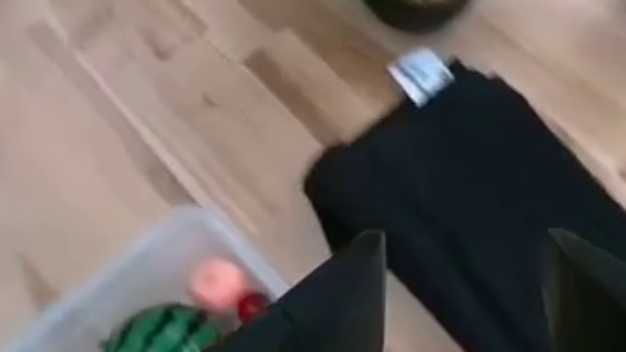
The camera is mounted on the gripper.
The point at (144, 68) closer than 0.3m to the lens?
No.
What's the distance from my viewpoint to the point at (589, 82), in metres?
Approximately 0.389m.
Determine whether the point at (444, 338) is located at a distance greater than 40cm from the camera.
No.
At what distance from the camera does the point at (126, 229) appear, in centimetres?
Approximately 40.6cm.
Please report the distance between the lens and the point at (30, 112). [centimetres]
Approximately 45.1cm.
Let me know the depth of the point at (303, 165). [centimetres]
Approximately 40.2cm.
